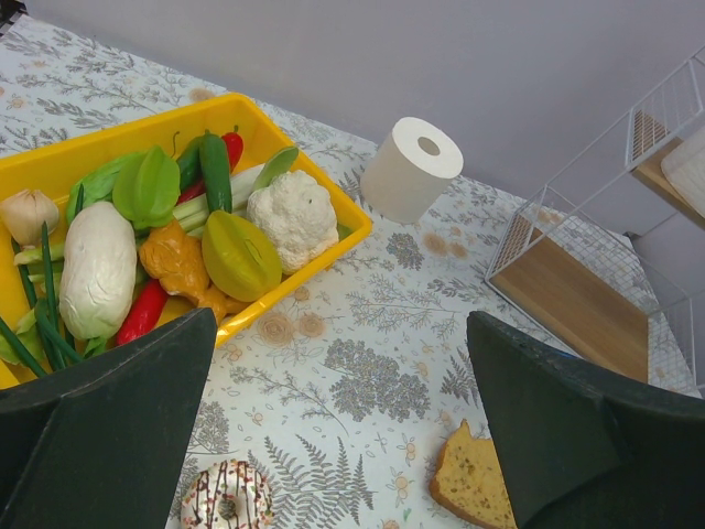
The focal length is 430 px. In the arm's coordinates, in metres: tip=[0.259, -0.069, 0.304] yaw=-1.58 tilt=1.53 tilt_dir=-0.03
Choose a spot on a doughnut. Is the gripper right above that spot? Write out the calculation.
Doughnut: at (228, 496)
Going straight down, the gripper lands at: (202, 471)
Gap right in the image ≈ 0.023 m
Gap up in the image ≈ -0.016 m
Image right, in the arm's axes = (cos(yaw), sin(yaw)) = (cos(-1.58), sin(-1.58)) = (-0.009, -1.000)
Image up, in the arm's axes = (-sin(yaw), cos(yaw)) = (1.000, -0.009)
Move = gap right * image right + gap up * image up = 0.023 * (-0.009, -1.000) + (-0.016) * (1.000, -0.009) = (-0.016, -0.023) m
Target = tip + move = (0.259, -0.069) + (-0.016, -0.023) = (0.243, -0.092) m
Distance to move = sqrt((-0.016)^2 + (-0.023)^2) = 0.028 m
Lined up (within 0.02 m)? 0.028 >= 0.02, so no
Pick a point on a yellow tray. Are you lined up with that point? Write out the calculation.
Yellow tray: at (52, 168)
Going straight down, the gripper lands at: (202, 471)
Gap right in the image ≈ -0.190 m
Gap up in the image ≈ 0.238 m
Image right, in the arm's axes = (cos(yaw), sin(yaw)) = (cos(-1.58), sin(-1.58)) = (-0.009, -1.000)
Image up, in the arm's axes = (-sin(yaw), cos(yaw)) = (1.000, -0.009)
Move = gap right * image right + gap up * image up = -0.190 * (-0.009, -1.000) + 0.238 * (1.000, -0.009) = (0.240, 0.188) m
Target = tip + move = (0.259, -0.069) + (0.240, 0.188) = (0.499, 0.119) m
Distance to move = sqrt(0.240^2 + 0.188^2) = 0.305 m
Lined up (within 0.02 m)? 0.305 >= 0.02, so no
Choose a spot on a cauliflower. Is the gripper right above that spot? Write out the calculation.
Cauliflower: at (292, 209)
Going straight down, the gripper lands at: (202, 471)
Gap right in the image ≈ 0.031 m
Gap up in the image ≈ 0.235 m
Image right, in the arm's axes = (cos(yaw), sin(yaw)) = (cos(-1.58), sin(-1.58)) = (-0.009, -1.000)
Image up, in the arm's axes = (-sin(yaw), cos(yaw)) = (1.000, -0.009)
Move = gap right * image right + gap up * image up = 0.031 * (-0.009, -1.000) + 0.235 * (1.000, -0.009) = (0.235, -0.033) m
Target = tip + move = (0.259, -0.069) + (0.235, -0.033) = (0.494, -0.102) m
Distance to move = sqrt(0.235^2 + (-0.033)^2) = 0.237 m
Lined up (within 0.02 m)? 0.237 >= 0.02, so no
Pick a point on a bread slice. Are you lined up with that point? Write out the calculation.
Bread slice: at (468, 487)
Going straight down, the gripper lands at: (202, 471)
Gap right in the image ≈ 0.255 m
Gap up in the image ≈ 0.007 m, ignoring height (the point only appears below the landing spot because of the viewpoint)
Image right, in the arm's axes = (cos(yaw), sin(yaw)) = (cos(-1.58), sin(-1.58)) = (-0.009, -1.000)
Image up, in the arm's axes = (-sin(yaw), cos(yaw)) = (1.000, -0.009)
Move = gap right * image right + gap up * image up = 0.255 * (-0.009, -1.000) + 0.007 * (1.000, -0.009) = (0.005, -0.255) m
Target = tip + move = (0.259, -0.069) + (0.005, -0.255) = (0.264, -0.324) m
Distance to move = sqrt(0.005^2 + (-0.255)^2) = 0.255 m
Lined up (within 0.02 m)? 0.255 >= 0.02, so no
